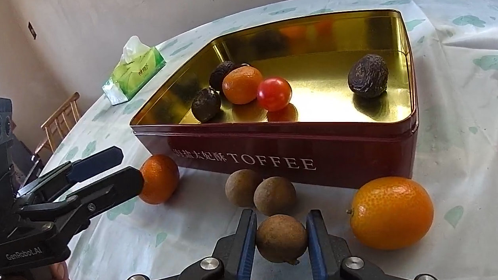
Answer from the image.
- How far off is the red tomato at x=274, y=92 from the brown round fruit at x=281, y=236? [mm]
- Approximately 130 millimetres.
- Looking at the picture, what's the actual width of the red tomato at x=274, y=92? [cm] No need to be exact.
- About 3 centimetres across.
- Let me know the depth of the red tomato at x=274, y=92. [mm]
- 200 millimetres from the camera.
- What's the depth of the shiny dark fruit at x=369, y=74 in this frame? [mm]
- It's roughly 172 millimetres from the lens.
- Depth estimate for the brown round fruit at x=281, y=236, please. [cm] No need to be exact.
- Maybe 11 centimetres.
